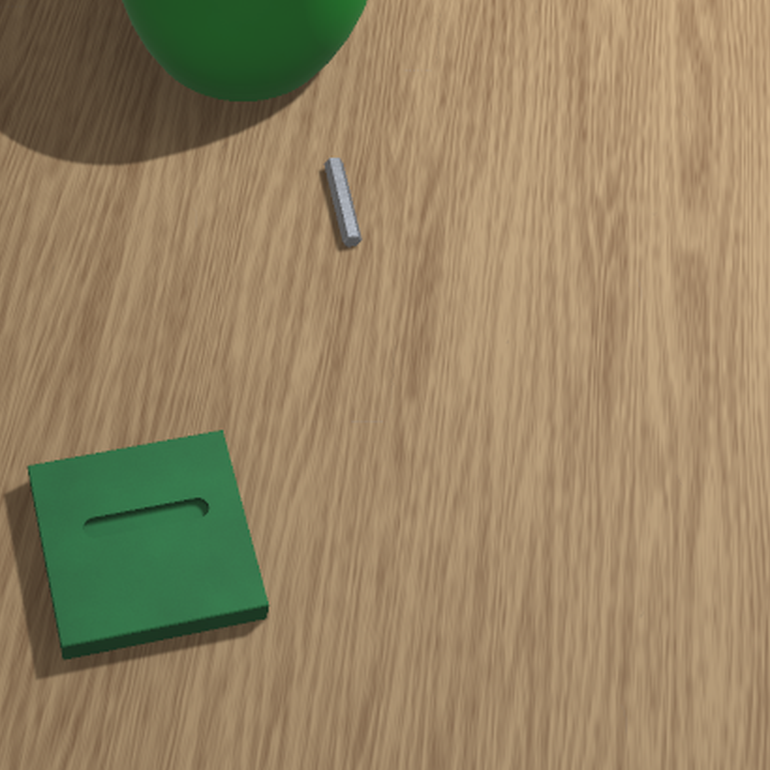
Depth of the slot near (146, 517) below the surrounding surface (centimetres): 0.3
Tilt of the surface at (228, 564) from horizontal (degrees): 0
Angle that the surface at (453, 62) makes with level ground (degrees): 0
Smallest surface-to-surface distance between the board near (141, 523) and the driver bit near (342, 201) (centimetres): 10.9
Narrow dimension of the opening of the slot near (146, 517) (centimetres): 0.8
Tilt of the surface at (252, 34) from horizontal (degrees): 86
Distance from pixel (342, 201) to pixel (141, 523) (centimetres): 17.4
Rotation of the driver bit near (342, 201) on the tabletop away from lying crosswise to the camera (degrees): 78
